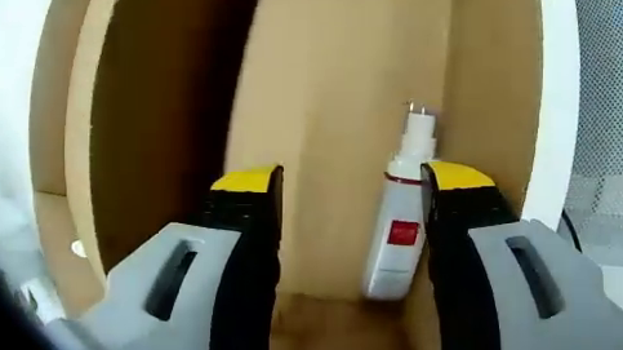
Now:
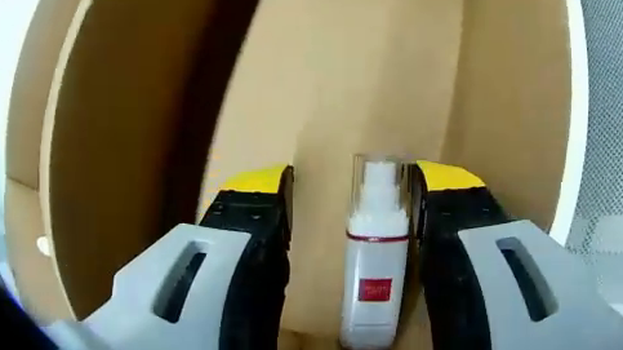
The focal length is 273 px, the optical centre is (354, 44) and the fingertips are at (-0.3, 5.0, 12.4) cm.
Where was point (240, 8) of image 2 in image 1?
out of view
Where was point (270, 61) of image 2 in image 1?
[277, 47]
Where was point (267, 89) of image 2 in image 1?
[277, 74]
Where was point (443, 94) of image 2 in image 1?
[437, 65]
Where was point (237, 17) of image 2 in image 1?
[242, 8]
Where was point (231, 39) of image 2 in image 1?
[238, 30]
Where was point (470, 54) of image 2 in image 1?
[460, 26]
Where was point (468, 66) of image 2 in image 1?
[459, 37]
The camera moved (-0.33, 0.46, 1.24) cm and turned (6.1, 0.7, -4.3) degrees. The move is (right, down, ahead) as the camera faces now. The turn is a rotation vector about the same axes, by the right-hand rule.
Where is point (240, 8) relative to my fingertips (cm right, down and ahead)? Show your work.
Match in image 1: out of view, so can't triangulate
Depth: about 15.3 cm
Right of the camera: about -6.8 cm
Down from the camera: about -2.2 cm
Offset = (right, down, depth) - fingertips = (-6.8, -2.2, 15.3) - (-0.3, 5.0, 12.4) = (-6.5, -7.2, 2.9) cm
Is that point where the fingertips would close? no
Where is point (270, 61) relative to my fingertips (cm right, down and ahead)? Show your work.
Match in image 1: (277, 47)
Lens distortion: small
Without the rotation = (277, 47) rotated by (-6.1, -0.7, 4.3) degrees = (272, 70)
Shift in y = 70 - 61 = 9 px, too small to triangulate
Depth: about 14.5 cm
Right of the camera = (x - centre x) * depth / focal length = (270 - 354) * 14.5 / 273 = -4.5 cm
Down from the camera = (y - centre y) * depth / focal length = (61 - 44) * 14.5 / 273 = 0.9 cm
Offset = (right, down, depth) - fingertips = (-4.5, 0.9, 14.5) - (-0.3, 5.0, 12.4) = (-4.2, -4.1, 2.1) cm
Is that point where the fingertips would close? no
